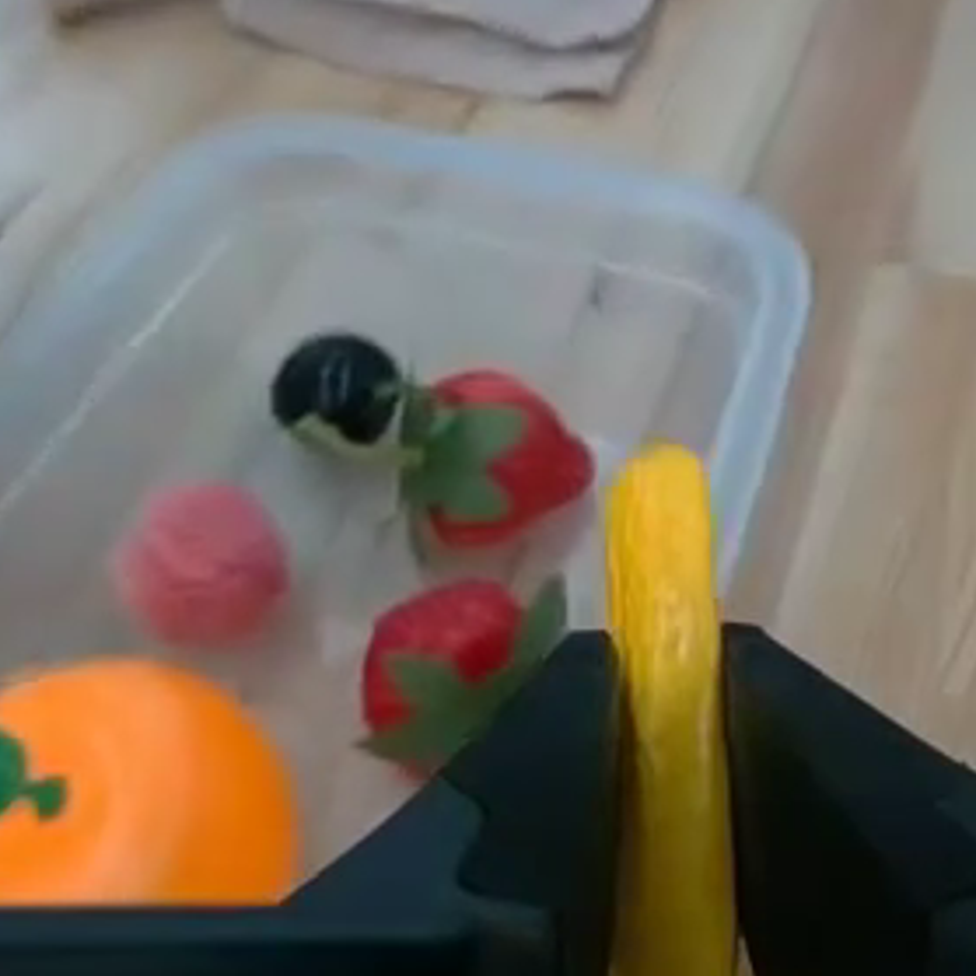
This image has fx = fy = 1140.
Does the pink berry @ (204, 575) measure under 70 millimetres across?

yes

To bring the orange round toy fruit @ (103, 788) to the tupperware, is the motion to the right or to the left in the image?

right

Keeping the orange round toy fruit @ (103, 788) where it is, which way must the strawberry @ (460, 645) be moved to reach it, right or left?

left

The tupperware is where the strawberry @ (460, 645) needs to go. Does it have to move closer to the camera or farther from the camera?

farther

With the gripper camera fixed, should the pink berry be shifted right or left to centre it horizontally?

right

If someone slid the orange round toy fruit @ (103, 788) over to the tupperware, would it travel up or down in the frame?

up

